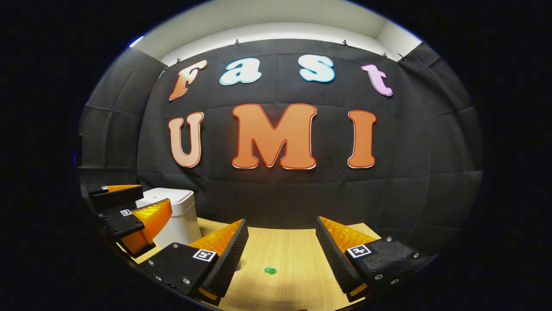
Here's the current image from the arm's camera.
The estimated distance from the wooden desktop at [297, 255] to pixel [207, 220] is 53.9 cm.
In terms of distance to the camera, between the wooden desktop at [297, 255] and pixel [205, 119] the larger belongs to pixel [205, 119].
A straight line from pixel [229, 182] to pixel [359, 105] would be 74.3 cm long.
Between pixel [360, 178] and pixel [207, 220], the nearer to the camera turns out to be pixel [360, 178].
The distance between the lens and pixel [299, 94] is 55.2 cm.
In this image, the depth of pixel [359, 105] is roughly 53.2 cm.
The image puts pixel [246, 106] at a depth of 55.5 cm.
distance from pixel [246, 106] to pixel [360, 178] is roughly 63.0 cm
